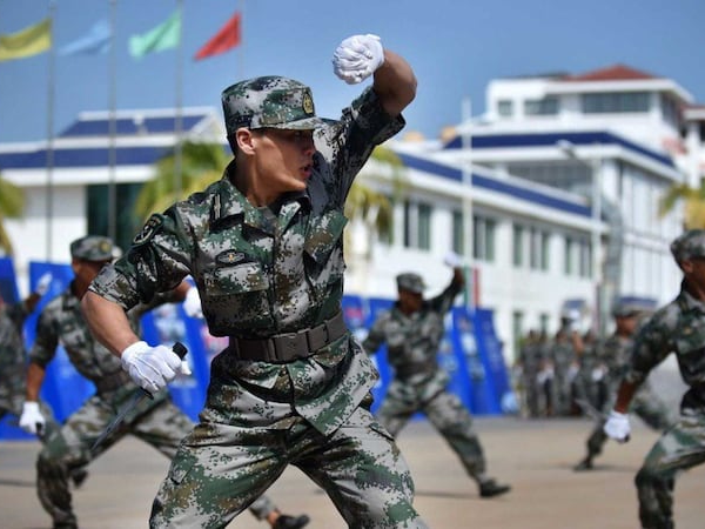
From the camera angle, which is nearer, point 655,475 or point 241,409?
point 241,409

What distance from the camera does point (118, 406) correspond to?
437 inches

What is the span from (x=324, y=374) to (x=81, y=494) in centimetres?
939

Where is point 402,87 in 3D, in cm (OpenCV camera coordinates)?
(18, -64, 591)

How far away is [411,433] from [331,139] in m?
23.3

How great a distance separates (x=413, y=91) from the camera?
19.5 feet

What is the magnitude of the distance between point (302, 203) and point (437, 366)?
30.5ft

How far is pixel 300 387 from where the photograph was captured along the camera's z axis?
5.76 meters

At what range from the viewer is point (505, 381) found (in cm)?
3982

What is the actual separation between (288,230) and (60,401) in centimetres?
1791

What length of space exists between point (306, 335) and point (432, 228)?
4980 cm

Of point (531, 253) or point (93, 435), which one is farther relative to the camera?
point (531, 253)

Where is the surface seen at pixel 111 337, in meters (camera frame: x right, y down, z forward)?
(-0.82, 0.25, 5.62)

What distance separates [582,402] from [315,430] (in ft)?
39.4

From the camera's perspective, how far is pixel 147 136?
51228 millimetres

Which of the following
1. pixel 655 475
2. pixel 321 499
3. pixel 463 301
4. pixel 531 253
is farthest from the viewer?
pixel 531 253

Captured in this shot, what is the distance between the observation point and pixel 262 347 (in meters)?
5.78

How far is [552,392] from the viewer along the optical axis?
126ft

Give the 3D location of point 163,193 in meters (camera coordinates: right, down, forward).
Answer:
(-4.65, -1.75, 40.71)

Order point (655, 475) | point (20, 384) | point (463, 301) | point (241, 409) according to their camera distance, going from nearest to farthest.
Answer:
point (241, 409) → point (655, 475) → point (20, 384) → point (463, 301)

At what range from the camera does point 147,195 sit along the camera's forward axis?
4116cm

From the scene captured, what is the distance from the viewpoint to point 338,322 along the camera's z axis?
5.93 m

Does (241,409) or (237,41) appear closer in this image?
(241,409)
